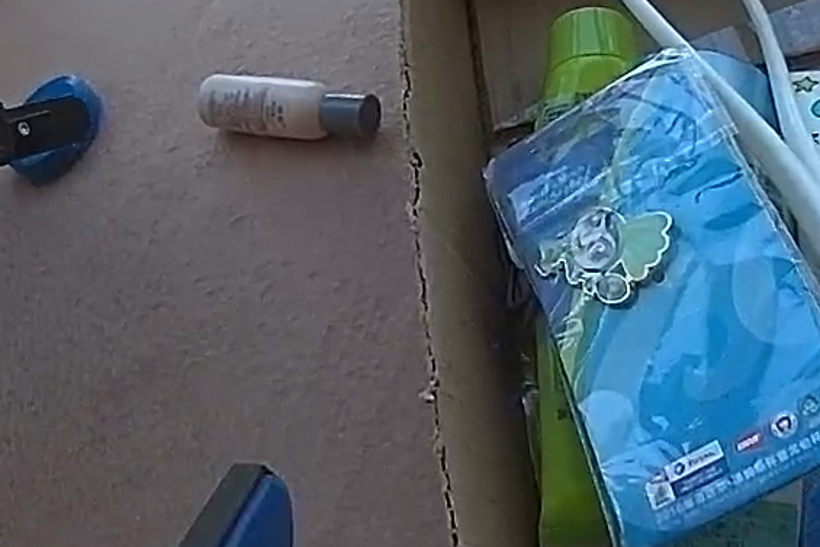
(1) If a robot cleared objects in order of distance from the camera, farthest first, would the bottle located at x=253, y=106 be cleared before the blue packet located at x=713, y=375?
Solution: Yes
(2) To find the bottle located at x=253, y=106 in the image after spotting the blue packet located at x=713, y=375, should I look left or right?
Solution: Left
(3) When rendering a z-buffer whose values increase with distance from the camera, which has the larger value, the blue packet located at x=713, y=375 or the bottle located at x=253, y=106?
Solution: The bottle
